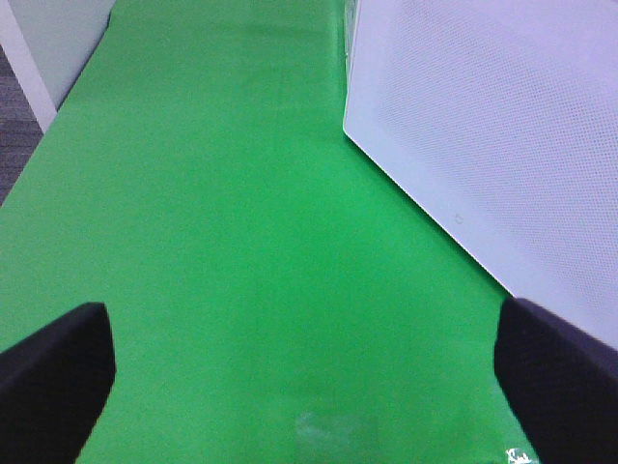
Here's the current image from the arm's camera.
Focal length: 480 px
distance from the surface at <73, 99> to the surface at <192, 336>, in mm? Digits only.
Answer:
377
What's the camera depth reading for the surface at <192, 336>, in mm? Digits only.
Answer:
390
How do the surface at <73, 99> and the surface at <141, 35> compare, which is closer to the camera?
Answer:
surface at <73, 99>
